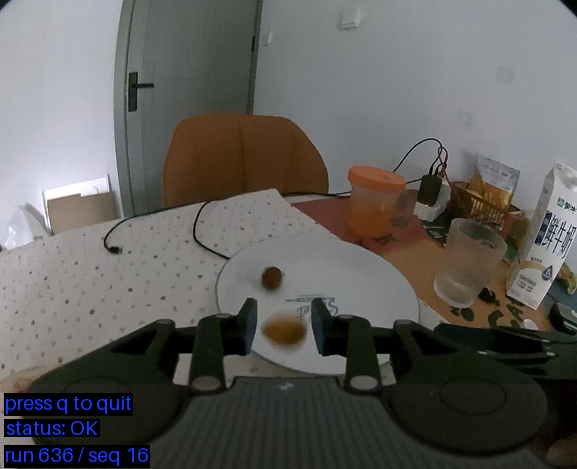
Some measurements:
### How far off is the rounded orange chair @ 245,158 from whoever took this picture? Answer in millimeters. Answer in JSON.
{"answer_mm": 728}

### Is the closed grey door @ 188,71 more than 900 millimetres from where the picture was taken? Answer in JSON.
{"answer": true}

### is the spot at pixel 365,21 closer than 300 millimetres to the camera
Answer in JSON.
{"answer": false}

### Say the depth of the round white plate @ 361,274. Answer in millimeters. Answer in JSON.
{"answer_mm": 316}

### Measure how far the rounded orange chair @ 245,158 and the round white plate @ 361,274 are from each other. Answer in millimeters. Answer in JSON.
{"answer_mm": 536}

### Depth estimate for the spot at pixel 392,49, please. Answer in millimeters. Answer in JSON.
{"answer_mm": 704}

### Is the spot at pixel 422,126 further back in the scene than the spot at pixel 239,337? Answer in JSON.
{"answer": true}

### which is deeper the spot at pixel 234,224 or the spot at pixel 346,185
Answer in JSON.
{"answer": "spot at pixel 346,185"}

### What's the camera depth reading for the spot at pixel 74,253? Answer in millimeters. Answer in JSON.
{"answer_mm": 315}

